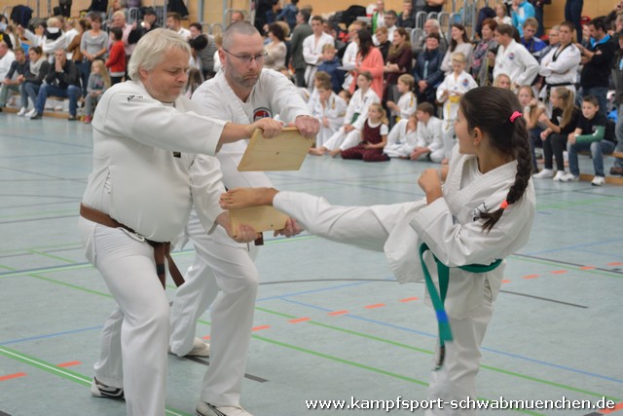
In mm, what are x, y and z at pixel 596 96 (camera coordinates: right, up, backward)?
(4718, 1839, -15391)

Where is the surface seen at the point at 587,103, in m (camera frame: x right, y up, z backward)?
(4.23, 1.60, -14.25)

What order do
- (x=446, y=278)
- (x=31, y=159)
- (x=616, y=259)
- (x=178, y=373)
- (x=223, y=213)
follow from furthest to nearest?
(x=31, y=159) > (x=616, y=259) > (x=178, y=373) > (x=223, y=213) > (x=446, y=278)

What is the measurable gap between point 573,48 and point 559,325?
9.82 metres

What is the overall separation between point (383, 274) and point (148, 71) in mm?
4167

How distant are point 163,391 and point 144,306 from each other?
1.31 feet

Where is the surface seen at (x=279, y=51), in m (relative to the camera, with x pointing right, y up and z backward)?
(-0.63, 3.13, -18.58)

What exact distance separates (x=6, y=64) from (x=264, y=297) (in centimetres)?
1969

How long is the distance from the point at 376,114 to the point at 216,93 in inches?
459

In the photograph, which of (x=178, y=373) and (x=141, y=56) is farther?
(x=178, y=373)

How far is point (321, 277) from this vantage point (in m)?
8.03

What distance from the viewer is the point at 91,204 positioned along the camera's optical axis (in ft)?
14.9

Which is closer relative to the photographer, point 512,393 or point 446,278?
point 446,278

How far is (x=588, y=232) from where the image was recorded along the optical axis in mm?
10352

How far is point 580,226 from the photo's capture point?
10.7 m

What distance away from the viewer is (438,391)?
4.16 metres

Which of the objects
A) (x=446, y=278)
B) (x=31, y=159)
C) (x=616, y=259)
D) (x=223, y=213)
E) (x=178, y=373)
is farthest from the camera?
(x=31, y=159)

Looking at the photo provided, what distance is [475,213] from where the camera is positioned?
393 centimetres

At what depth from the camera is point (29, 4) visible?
3262 cm

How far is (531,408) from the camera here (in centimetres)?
508

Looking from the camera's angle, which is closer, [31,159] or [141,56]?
[141,56]

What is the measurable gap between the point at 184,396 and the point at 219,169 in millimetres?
1319

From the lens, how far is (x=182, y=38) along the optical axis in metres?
4.54
